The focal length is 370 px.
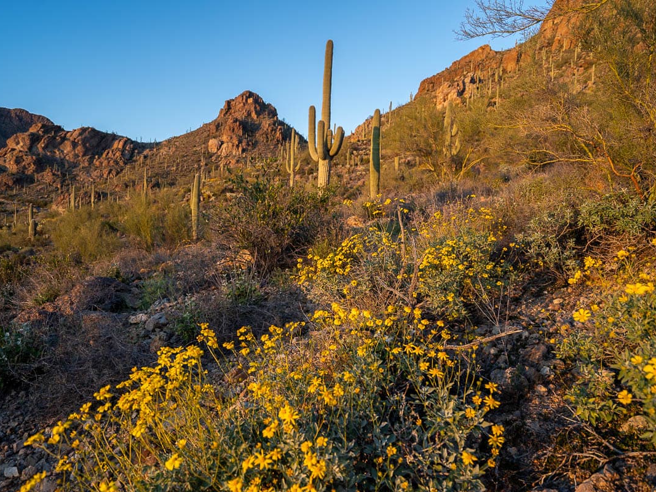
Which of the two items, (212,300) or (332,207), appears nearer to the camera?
(212,300)

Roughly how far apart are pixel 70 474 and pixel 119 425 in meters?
0.46

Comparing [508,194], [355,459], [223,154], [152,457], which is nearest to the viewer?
[355,459]

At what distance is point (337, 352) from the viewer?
2829 mm

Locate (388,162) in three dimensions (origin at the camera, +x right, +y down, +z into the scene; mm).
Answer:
(3477, -4854, 21567)

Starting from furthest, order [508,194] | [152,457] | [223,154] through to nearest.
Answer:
1. [223,154]
2. [508,194]
3. [152,457]

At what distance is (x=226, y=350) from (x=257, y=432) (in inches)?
84.3

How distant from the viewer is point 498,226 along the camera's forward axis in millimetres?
5210

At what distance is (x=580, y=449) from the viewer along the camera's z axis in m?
2.03

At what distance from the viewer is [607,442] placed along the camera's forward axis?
1.96 metres

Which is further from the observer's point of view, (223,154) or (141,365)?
(223,154)

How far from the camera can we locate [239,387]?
3.00 meters

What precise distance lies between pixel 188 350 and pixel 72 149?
54.6m

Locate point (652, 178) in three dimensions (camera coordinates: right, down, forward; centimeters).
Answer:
(372, -78, 432)

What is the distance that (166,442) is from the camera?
2067 mm

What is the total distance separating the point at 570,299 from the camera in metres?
3.51

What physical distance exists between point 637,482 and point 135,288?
645 centimetres

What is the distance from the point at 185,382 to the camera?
2.69 metres

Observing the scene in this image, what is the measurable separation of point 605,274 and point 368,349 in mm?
2693

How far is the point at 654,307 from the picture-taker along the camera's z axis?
2051 mm

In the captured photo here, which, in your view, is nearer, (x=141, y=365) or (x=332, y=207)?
(x=141, y=365)

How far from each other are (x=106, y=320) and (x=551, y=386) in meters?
4.35

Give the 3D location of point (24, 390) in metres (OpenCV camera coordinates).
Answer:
(-2.90, 1.39, 3.52)
